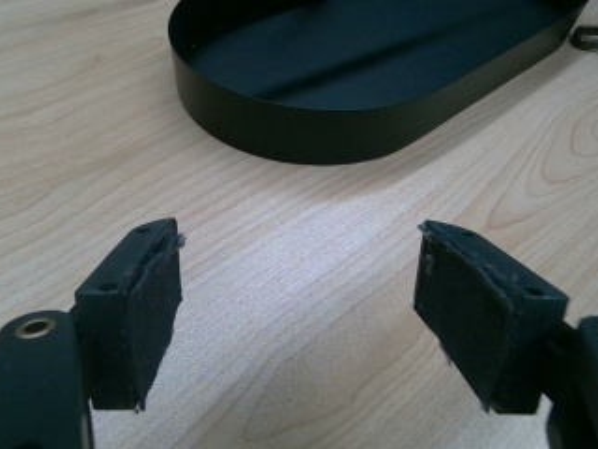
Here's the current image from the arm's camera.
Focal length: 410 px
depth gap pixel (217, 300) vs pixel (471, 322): 6.1 cm
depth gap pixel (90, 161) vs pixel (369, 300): 3.0 cm
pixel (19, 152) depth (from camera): 18.0 cm
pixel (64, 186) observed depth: 17.0 cm
